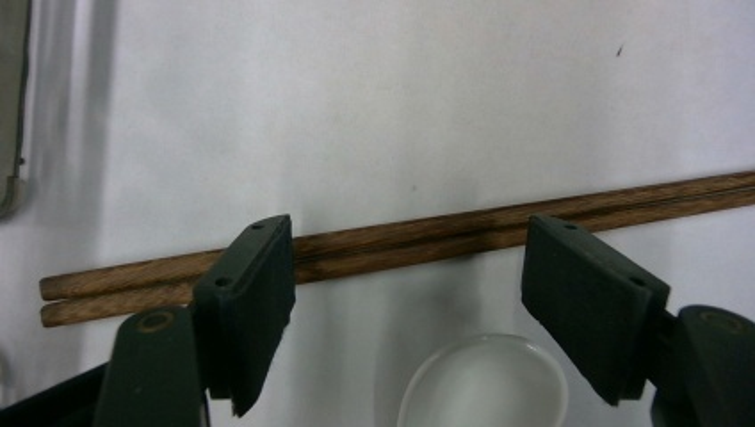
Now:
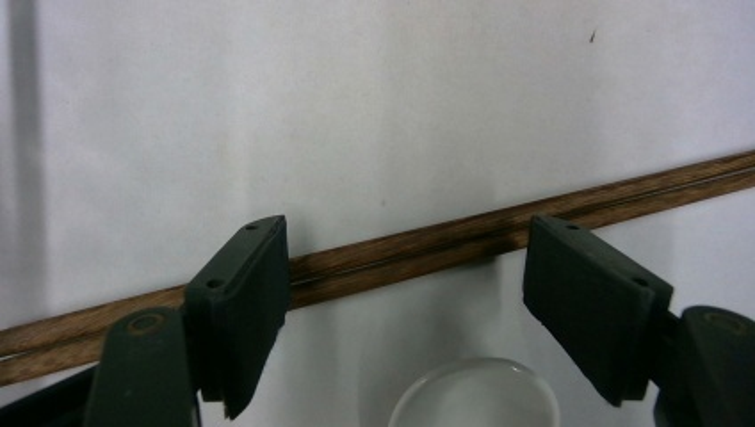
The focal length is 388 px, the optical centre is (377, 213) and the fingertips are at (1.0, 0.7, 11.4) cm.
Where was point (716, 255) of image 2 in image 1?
[725, 263]
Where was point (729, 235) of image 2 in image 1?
[738, 246]
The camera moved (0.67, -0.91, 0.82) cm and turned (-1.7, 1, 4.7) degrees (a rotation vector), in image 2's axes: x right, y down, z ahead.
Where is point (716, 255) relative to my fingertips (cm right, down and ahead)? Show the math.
Same point in image 1: (725, 263)
Lens distortion: small
Corrected for the turn = (725, 263) rotated by (1.7, -1, -4.7) degrees = (715, 223)
Shift in y = 223 − 255 = -32 px
Pixels from centre = 223 − 213 = 10 px
Depth = (focal length × move down − pixels from centre × move ahead) / shift = (388 × (-0.91) − 10 × 0.82) / (-32) = (-353.08 − 8.2) / (-32) = -361.28 / (-32) = 11.3 cm
Right of the camera = (x − centre x) × depth / focal length = (716 − 377) × 11.3 / 388 = 9.9 cm
Down from the camera = (y − centre y) × depth / focal length = (255 − 213) × 11.3 / 388 = 1.2 cm
Offset = (right, down, depth) − fingertips = (9.9, 1.2, 11.3) − (1.0, 0.7, 11.4) = (8.9, 0.5, -0.1) cm
Between the fingers? no
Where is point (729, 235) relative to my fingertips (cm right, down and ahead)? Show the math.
Same point in image 1: (738, 246)
Lens distortion: small
Corrected for the turn = (738, 246) rotated by (1.7, -1, -4.7) degrees = (726, 205)
Shift in y = 205 − 235 = -30 px
Pixels from centre = 205 − 213 = -8 px
Depth = (focal length × move down − pixels from centre × move ahead) / shift = (388 × (-0.91) − (-8) × 0.82) / (-30) = (-353.08 − (-6.56)) / (-30) = -346.52 / (-30) = 11.6 cm
Right of the camera ≈ 10.7 cm
Down from the camera ≈ 0.7 cm
Offset = (right, down, depth) − fingertips = (10.7, 0.7, 11.6) − (1.0, 0.7, 11.4) = (9.7, 0.0, 0.2) cm
Between the fingers? no
